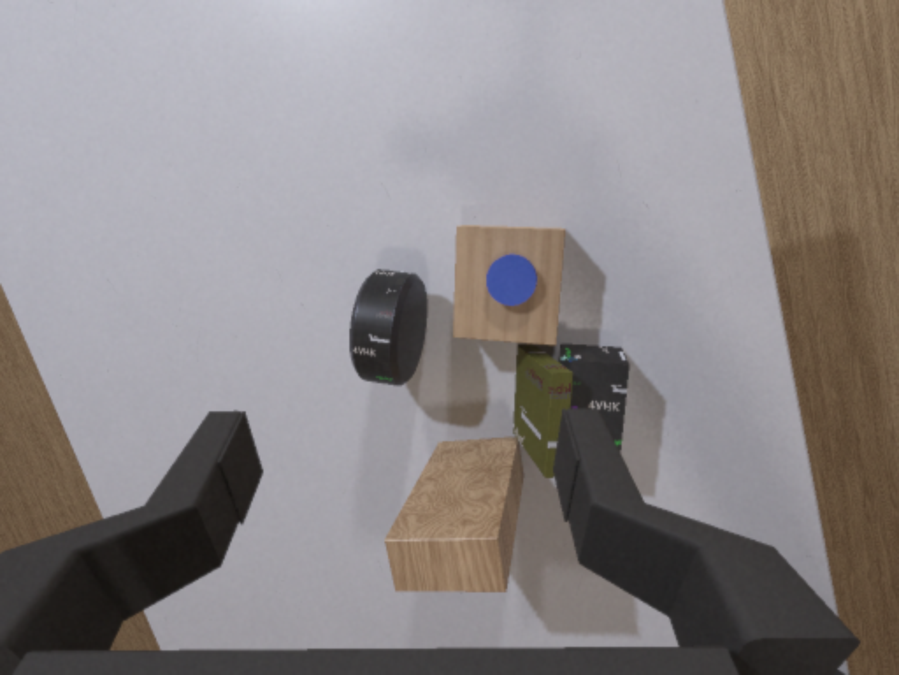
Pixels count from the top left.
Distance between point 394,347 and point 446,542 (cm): 12.7 centimetres
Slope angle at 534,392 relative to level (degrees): 68°
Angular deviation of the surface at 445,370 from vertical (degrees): 90°
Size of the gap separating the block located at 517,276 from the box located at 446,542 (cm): 9.1 centimetres
